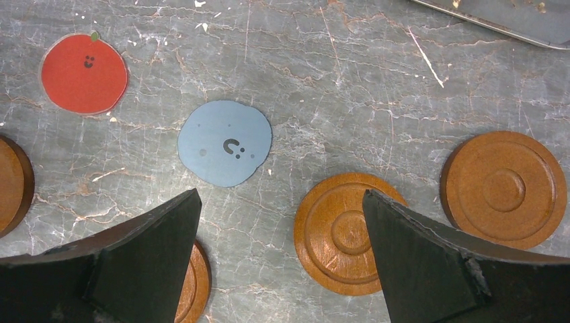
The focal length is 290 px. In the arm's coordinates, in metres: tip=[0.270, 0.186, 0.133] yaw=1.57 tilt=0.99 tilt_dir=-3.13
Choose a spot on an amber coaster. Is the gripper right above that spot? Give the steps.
Amber coaster: pixel (17, 171)
Going straight down, the gripper lands at: (283, 193)
Offset right in the picture ≈ -0.250 m
Offset up in the picture ≈ 0.020 m
Picture right, in the arm's axes = (cos(yaw), sin(yaw)) = (cos(1.57), sin(1.57)) = (0.001, 1.000)
Picture up, in the arm's axes = (-sin(yaw), cos(yaw)) = (-1.000, 0.001)
Move = offset right × picture right + offset up × picture up = -0.250 × (0.001, 1.000) + 0.020 × (-1.000, 0.001) = (-0.020, -0.250) m
Goal = tip + move = (0.270, 0.186) + (-0.020, -0.250) = (0.250, -0.064) m
Length of the move = √((-0.020)² + (-0.250)²) = 0.251 m
Lined up (within 0.02 m)? 0.251 ≥ 0.02, so no
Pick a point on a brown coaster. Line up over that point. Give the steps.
Brown coaster: pixel (335, 256)
Going straight down, the gripper lands at: (283, 193)
Offset right in the picture ≈ 0.048 m
Offset up in the picture ≈ -0.056 m
Picture right, in the arm's axes = (cos(yaw), sin(yaw)) = (cos(1.57), sin(1.57)) = (0.001, 1.000)
Picture up, in the arm's axes = (-sin(yaw), cos(yaw)) = (-1.000, 0.001)
Move = offset right × picture right + offset up × picture up = 0.048 × (0.001, 1.000) + (-0.056) × (-1.000, 0.001) = (0.056, 0.048) m
Goal = tip + move = (0.270, 0.186) + (0.056, 0.048) = (0.326, 0.234) m
Length of the move = √(0.056² + 0.048²) = 0.074 m
Lined up to begin with (within 0.02 m)? 0.074 ≥ 0.02, so no
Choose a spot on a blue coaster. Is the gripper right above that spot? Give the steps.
Blue coaster: pixel (224, 137)
Going straight down, the gripper lands at: (283, 193)
Offset right in the picture ≈ -0.056 m
Offset up in the picture ≈ 0.053 m
Picture right, in the arm's axes = (cos(yaw), sin(yaw)) = (cos(1.57), sin(1.57)) = (0.001, 1.000)
Picture up, in the arm's axes = (-sin(yaw), cos(yaw)) = (-1.000, 0.001)
Move = offset right × picture right + offset up × picture up = -0.056 × (0.001, 1.000) + 0.053 × (-1.000, 0.001) = (-0.053, -0.056) m
Goal = tip + move = (0.270, 0.186) + (-0.053, -0.056) = (0.217, 0.130) m
Length of the move = √((-0.053)² + (-0.056)²) = 0.077 m
Lined up (within 0.02 m)? 0.077 ≥ 0.02, so no
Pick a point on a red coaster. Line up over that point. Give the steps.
Red coaster: pixel (84, 77)
Going straight down, the gripper lands at: (283, 193)
Offset right in the picture ≈ -0.197 m
Offset up in the picture ≈ 0.115 m
Picture right, in the arm's axes = (cos(yaw), sin(yaw)) = (cos(1.57), sin(1.57)) = (0.001, 1.000)
Picture up, in the arm's axes = (-sin(yaw), cos(yaw)) = (-1.000, 0.001)
Move = offset right × picture right + offset up × picture up = -0.197 × (0.001, 1.000) + 0.115 × (-1.000, 0.001) = (-0.115, -0.197) m
Goal = tip + move = (0.270, 0.186) + (-0.115, -0.197) = (0.155, -0.011) m
Length of the move = √((-0.115)² + (-0.197)²) = 0.228 m
Lined up to begin with (within 0.02 m)? 0.228 ≥ 0.02, so no
